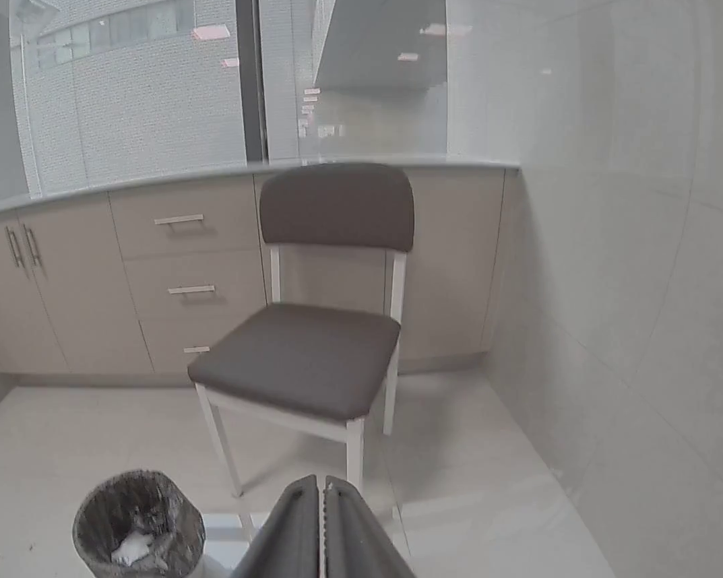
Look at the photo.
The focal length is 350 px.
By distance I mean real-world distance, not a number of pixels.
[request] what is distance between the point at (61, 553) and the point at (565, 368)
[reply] about 141.8 centimetres
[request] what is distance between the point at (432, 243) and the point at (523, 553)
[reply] about 89.0 centimetres
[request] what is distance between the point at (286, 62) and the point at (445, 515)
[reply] about 161.4 centimetres
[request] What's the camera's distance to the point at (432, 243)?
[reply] about 108.7 centimetres
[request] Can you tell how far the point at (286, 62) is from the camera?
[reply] about 121.1 centimetres
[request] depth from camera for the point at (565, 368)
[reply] about 87.6 centimetres
